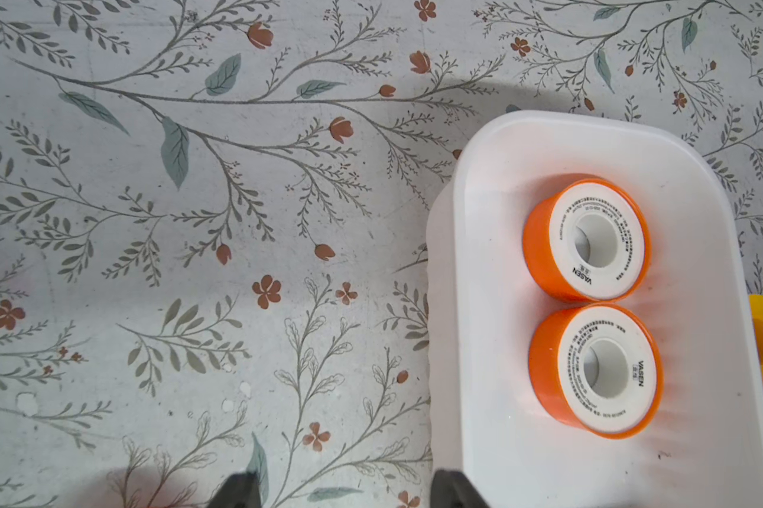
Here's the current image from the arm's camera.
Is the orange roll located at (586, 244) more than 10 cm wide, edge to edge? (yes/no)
No
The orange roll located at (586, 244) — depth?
24.7 cm.
